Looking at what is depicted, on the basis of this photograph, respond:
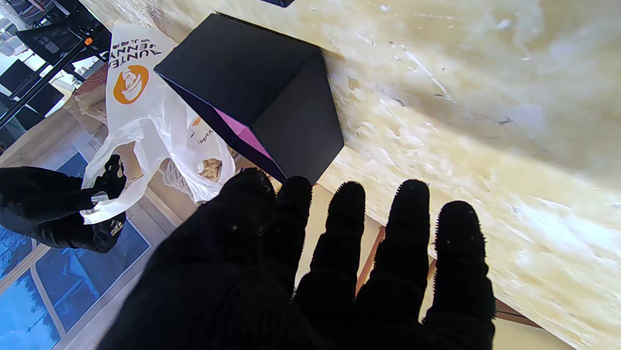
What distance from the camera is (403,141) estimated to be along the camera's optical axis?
0.713ft

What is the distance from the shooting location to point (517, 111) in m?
0.132

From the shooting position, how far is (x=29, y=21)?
74.69 inches

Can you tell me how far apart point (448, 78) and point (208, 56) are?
17.7 cm

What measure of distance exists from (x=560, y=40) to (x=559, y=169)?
75mm

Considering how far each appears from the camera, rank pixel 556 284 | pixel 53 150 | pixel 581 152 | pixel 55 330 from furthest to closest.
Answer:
pixel 53 150 > pixel 55 330 > pixel 556 284 > pixel 581 152

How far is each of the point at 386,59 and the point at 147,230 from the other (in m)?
0.612

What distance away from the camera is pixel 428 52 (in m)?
0.137

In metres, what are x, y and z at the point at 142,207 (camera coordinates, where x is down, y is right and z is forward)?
(0.075, -0.387, 0.615)

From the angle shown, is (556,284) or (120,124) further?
(120,124)

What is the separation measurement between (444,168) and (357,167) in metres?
0.128

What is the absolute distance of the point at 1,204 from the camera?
0.258 metres

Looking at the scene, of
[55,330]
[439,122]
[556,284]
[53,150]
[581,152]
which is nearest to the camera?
[581,152]

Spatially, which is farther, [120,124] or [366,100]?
[120,124]

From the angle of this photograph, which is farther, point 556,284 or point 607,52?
point 556,284

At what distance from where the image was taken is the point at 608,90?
0.329 feet

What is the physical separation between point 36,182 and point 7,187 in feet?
0.086

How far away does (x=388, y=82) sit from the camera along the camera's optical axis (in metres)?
0.175

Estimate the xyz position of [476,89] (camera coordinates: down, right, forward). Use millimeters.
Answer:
(-42, 82, 137)

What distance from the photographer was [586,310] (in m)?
0.244

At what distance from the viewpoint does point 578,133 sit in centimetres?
12.1

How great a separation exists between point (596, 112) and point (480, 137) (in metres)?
0.055

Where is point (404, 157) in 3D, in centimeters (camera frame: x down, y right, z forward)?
(-1.5, 8.1, 23.8)
